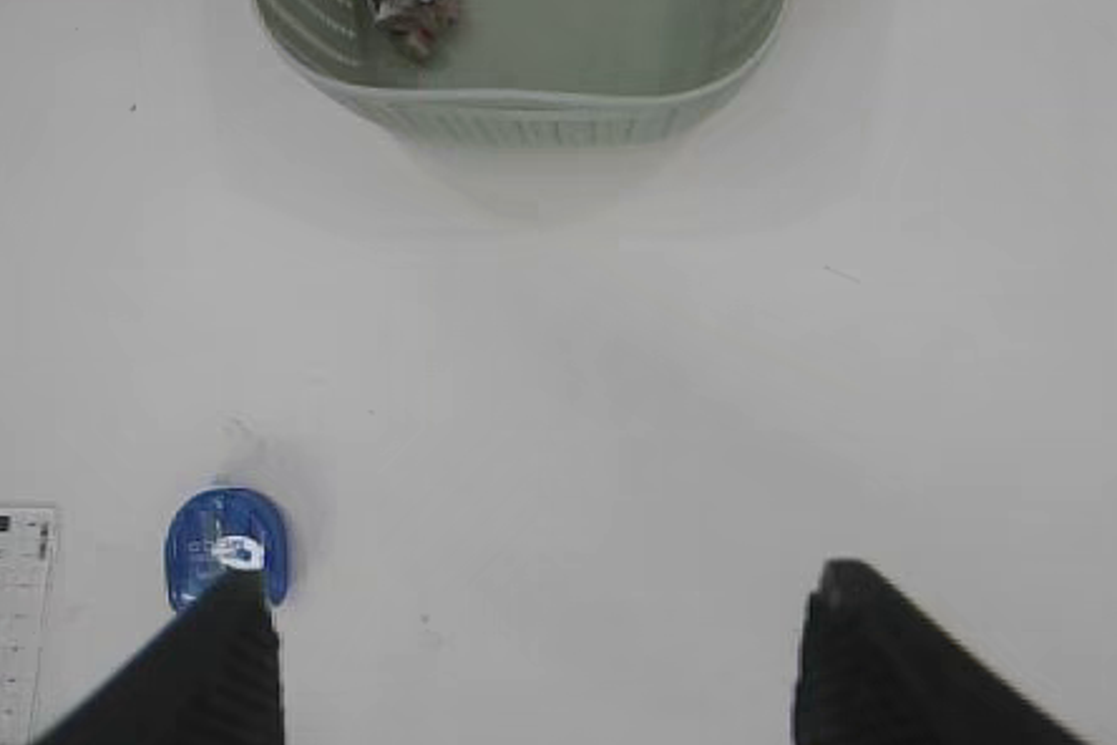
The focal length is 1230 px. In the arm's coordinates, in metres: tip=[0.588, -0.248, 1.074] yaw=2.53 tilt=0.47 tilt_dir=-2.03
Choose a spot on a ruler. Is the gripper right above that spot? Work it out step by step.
Ruler: pixel (11, 542)
Where the gripper would land: (581, 447)
Gap right in the picture ≈ -0.191 m
Gap up in the picture ≈ -0.030 m
Picture right, in the arm's axes = (cos(yaw), sin(yaw)) = (cos(2.53), sin(2.53)) = (-0.819, 0.574)
Picture up, in the arm's axes = (-sin(yaw), cos(yaw)) = (-0.574, -0.819)
Move = gap right · picture right + gap up · picture up = -0.191 · (-0.819, 0.574) + (-0.030) · (-0.574, -0.819) = (0.174, -0.085) m
Goal = tip + move = (0.588, -0.248) + (0.174, -0.085) = (0.762, -0.333) m
Length of the move = √(0.174² + (-0.085)²) = 0.194 m
Lined up (within 0.02 m)? 0.194 ≥ 0.02, so no
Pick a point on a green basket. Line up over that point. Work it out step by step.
Green basket: pixel (620, 23)
Where the gripper would land: (581, 447)
Gap right in the picture ≈ 0.014 m
Gap up in the picture ≈ 0.143 m
Picture right, in the arm's axes = (cos(yaw), sin(yaw)) = (cos(2.53), sin(2.53)) = (-0.819, 0.574)
Picture up, in the arm's axes = (-sin(yaw), cos(yaw)) = (-0.574, -0.819)
Move = gap right · picture right + gap up · picture up = 0.014 · (-0.819, 0.574) + 0.143 · (-0.574, -0.819) = (-0.094, -0.109) m
Goal = tip + move = (0.588, -0.248) + (-0.094, -0.109) = (0.494, -0.357) m
Length of the move = √((-0.094)² + (-0.109)²) = 0.144 m
Lined up before moving (within 0.02 m)? 0.144 ≥ 0.02, so no
